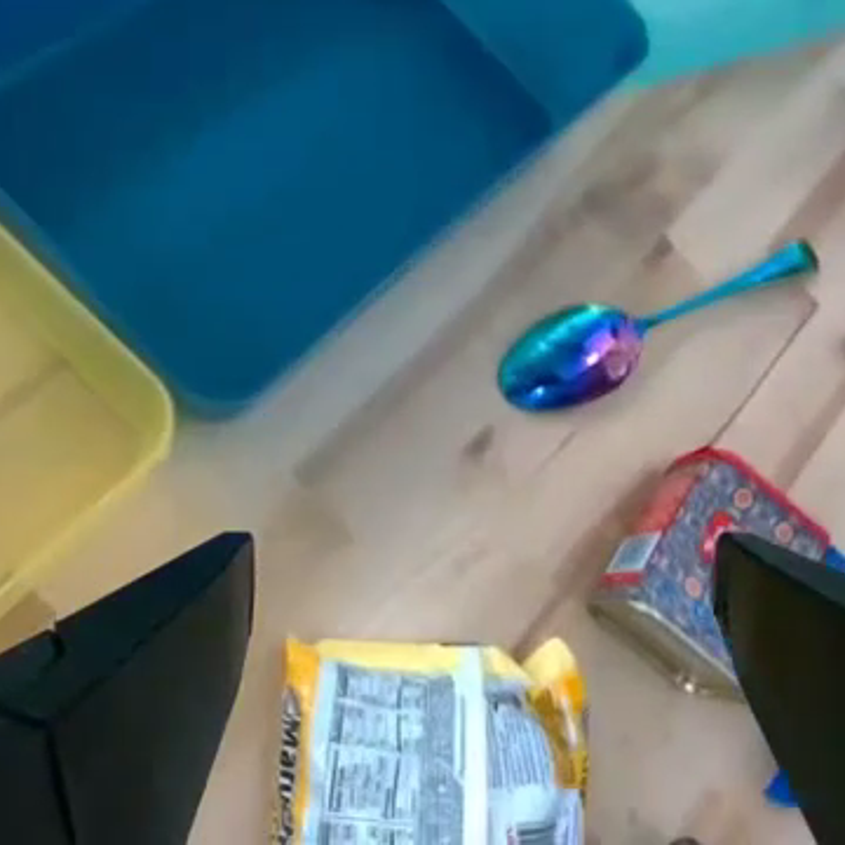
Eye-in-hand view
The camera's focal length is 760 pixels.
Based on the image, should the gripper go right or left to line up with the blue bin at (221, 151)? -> Left
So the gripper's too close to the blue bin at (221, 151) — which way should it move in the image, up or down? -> Down
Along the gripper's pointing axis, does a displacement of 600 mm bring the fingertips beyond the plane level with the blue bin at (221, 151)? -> Yes
